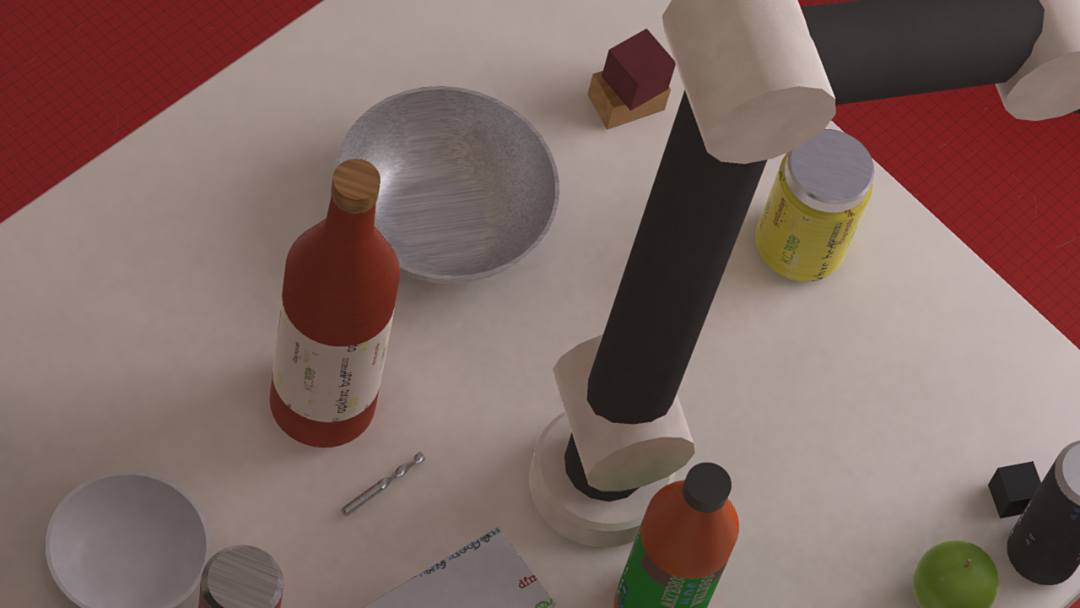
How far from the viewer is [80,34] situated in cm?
333.4

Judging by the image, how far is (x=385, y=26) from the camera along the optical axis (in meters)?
2.361

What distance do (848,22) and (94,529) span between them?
0.685 meters

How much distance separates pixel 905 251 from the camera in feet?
7.625

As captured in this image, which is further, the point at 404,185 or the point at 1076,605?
the point at 1076,605

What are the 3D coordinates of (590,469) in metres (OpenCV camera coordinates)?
(0.034, 0.110, 2.061)

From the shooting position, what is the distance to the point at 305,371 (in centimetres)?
209.0

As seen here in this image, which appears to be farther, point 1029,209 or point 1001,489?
point 1029,209

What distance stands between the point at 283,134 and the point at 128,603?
0.398 metres

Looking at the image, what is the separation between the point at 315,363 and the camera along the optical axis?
6.805 ft

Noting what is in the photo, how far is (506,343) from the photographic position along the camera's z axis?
2.240 m

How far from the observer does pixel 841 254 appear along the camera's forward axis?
2.277m

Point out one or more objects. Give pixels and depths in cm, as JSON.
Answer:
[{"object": "cube", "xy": [1013, 488], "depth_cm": 220.5}, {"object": "bottle", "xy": [335, 317], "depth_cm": 201.7}]

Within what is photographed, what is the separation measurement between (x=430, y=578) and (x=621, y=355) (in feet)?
0.681

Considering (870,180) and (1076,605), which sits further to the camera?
(1076,605)

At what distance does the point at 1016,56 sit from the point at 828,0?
1.677m

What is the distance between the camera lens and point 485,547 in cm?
207.2

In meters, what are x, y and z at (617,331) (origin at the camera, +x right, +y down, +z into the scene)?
(0.049, 0.018, 1.972)
